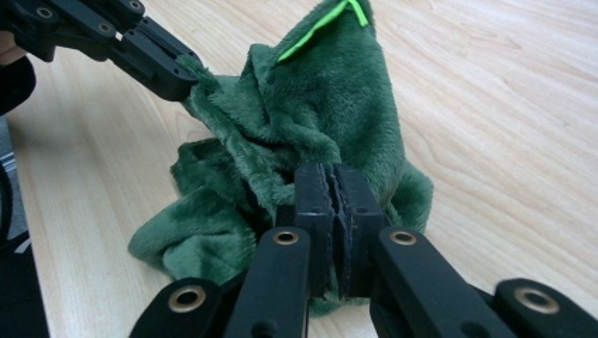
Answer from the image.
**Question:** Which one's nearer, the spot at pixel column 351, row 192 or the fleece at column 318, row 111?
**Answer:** The spot at pixel column 351, row 192.

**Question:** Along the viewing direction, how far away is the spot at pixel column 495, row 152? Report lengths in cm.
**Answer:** 21.2 centimeters.

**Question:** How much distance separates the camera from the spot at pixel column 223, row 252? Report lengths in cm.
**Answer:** 13.8 centimeters.

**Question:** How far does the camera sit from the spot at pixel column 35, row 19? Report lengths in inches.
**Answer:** 5.1 inches.

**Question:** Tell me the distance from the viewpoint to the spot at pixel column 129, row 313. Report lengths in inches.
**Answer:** 6.6 inches.

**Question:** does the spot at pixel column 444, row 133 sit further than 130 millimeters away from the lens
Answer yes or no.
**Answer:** Yes.

